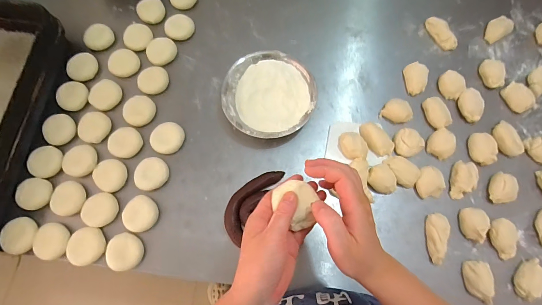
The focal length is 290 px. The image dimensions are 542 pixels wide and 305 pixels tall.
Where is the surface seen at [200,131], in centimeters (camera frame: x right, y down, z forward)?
(-15.3, -4.5, 63.7)

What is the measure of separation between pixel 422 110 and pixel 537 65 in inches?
11.67

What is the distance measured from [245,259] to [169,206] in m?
0.33

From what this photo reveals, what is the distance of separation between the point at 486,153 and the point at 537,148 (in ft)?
0.35

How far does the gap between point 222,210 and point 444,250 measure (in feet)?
1.38

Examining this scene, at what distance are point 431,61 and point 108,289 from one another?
1637mm

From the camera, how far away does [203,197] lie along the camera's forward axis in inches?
23.30

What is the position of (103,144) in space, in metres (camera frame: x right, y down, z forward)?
(-0.351, -0.018, 0.619)

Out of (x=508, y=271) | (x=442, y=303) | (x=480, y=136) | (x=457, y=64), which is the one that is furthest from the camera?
(x=457, y=64)

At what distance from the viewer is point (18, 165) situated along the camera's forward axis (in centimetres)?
57.7

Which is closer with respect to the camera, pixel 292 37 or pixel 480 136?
pixel 480 136

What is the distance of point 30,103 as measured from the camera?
0.59 meters

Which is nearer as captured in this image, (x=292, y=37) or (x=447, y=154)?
(x=447, y=154)

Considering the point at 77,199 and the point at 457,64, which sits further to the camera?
the point at 457,64

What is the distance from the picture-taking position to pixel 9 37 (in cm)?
63.8

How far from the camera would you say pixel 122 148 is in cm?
59.7

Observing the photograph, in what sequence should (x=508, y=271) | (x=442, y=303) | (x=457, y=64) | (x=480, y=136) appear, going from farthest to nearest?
1. (x=457, y=64)
2. (x=480, y=136)
3. (x=508, y=271)
4. (x=442, y=303)

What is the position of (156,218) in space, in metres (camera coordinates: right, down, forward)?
(-0.222, 0.129, 0.571)

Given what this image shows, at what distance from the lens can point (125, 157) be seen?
1.970 ft

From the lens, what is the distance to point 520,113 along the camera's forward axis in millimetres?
633

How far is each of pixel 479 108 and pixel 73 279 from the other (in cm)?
168.7

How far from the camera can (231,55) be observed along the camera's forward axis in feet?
2.25

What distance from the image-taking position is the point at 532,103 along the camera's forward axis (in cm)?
63.1
